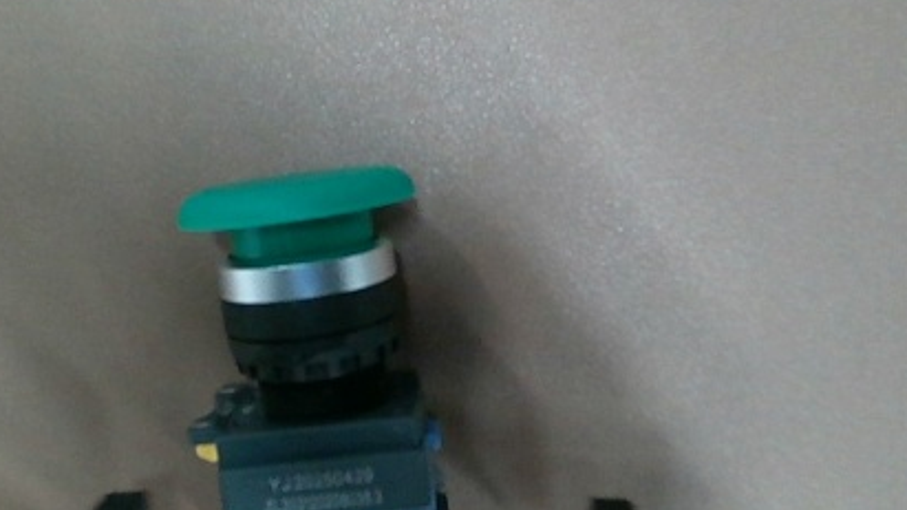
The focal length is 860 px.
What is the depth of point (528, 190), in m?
0.16
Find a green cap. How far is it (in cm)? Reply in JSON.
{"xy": [299, 215], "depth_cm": 12.3}
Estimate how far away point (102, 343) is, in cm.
15.8
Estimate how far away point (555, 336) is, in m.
0.16
